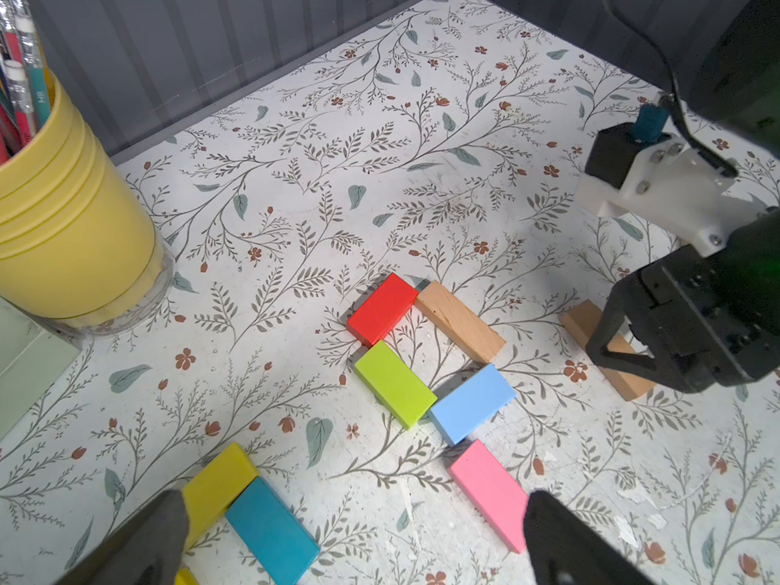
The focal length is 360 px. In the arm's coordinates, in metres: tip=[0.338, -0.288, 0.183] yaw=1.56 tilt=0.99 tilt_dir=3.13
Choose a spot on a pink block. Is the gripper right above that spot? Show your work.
Pink block: pixel (490, 495)
Going straight down, the gripper lands at: (353, 517)
Error right in the picture ≈ 0.090 m
Error up in the picture ≈ 0.011 m
Picture right, in the arm's axes = (cos(yaw), sin(yaw)) = (cos(1.56), sin(1.56)) = (0.011, 1.000)
Picture up, in the arm's axes = (-sin(yaw), cos(yaw)) = (-1.000, 0.011)
Move = error right · picture right + error up · picture up = 0.090 · (0.011, 1.000) + 0.011 · (-1.000, 0.011) = (-0.010, 0.090) m
Target = tip + move = (0.338, -0.288) + (-0.010, 0.090) = (0.328, -0.198) m
Length of the move = √((-0.010)² + 0.090²) = 0.091 m
Lined up (within 0.02 m)? 0.091 ≥ 0.02, so no
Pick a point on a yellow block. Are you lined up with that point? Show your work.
Yellow block: pixel (219, 487)
Going straight down, the gripper lands at: (353, 517)
Error right in the picture ≈ -0.090 m
Error up in the picture ≈ 0.016 m
Picture right, in the arm's axes = (cos(yaw), sin(yaw)) = (cos(1.56), sin(1.56)) = (0.011, 1.000)
Picture up, in the arm's axes = (-sin(yaw), cos(yaw)) = (-1.000, 0.011)
Move = error right · picture right + error up · picture up = -0.090 · (0.011, 1.000) + 0.016 · (-1.000, 0.011) = (-0.017, -0.090) m
Target = tip + move = (0.338, -0.288) + (-0.017, -0.090) = (0.321, -0.378) m
Length of the move = √((-0.017)² + (-0.090)²) = 0.092 m
Lined up (within 0.02 m)? 0.092 ≥ 0.02, so no
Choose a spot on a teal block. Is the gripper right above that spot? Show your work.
Teal block: pixel (272, 532)
Going straight down, the gripper lands at: (353, 517)
Error right in the picture ≈ -0.052 m
Error up in the picture ≈ -0.008 m
Picture right, in the arm's axes = (cos(yaw), sin(yaw)) = (cos(1.56), sin(1.56)) = (0.011, 1.000)
Picture up, in the arm's axes = (-sin(yaw), cos(yaw)) = (-1.000, 0.011)
Move = error right · picture right + error up · picture up = -0.052 · (0.011, 1.000) + (-0.008) · (-1.000, 0.011) = (0.007, -0.052) m
Target = tip + move = (0.338, -0.288) + (0.007, -0.052) = (0.345, -0.340) m
Length of the move = √(0.007² + (-0.052)²) = 0.052 m
Lined up (within 0.02 m)? 0.052 ≥ 0.02, so no
